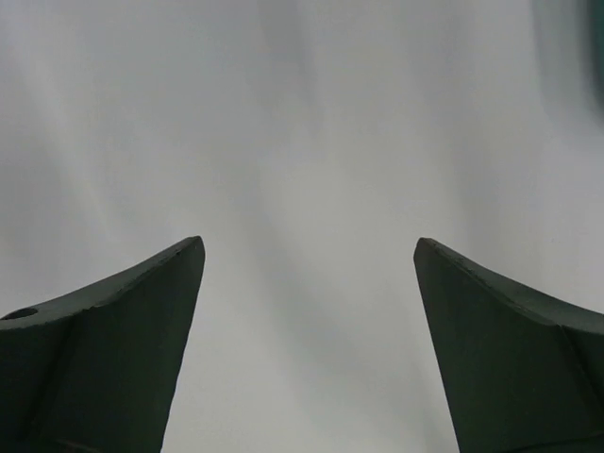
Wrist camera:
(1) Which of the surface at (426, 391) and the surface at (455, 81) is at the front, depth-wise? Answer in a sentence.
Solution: It looks like the surface at (455, 81) is nearer.
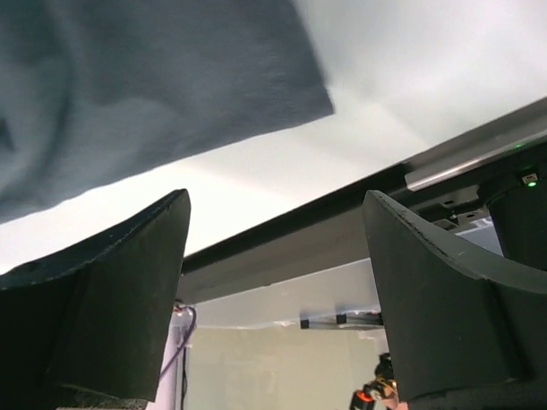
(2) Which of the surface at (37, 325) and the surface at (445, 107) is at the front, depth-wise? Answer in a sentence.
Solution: It looks like the surface at (37, 325) is nearer.
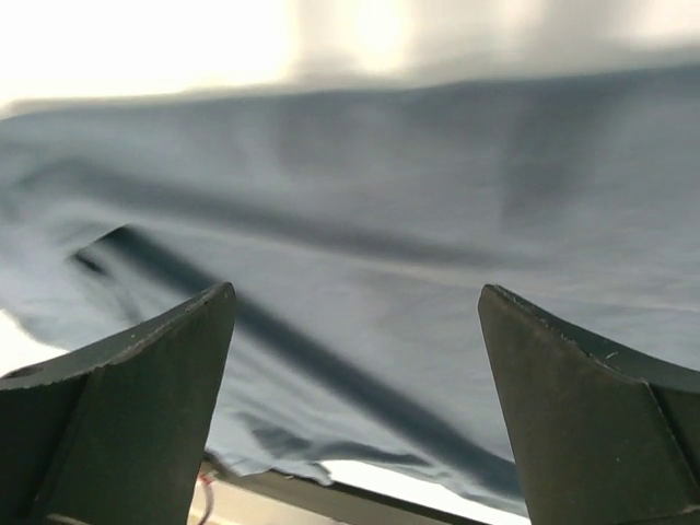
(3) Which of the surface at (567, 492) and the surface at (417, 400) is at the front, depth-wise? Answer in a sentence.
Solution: It looks like the surface at (567, 492) is nearer.
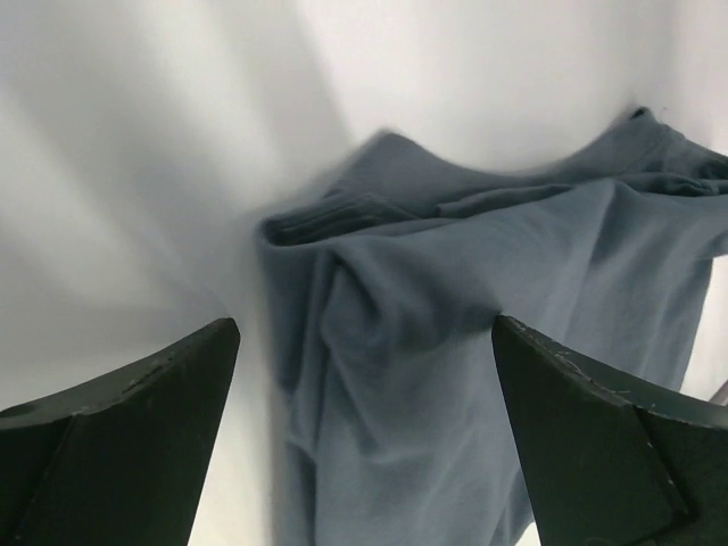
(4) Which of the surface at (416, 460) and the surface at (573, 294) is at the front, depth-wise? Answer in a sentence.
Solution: It looks like the surface at (416, 460) is nearer.
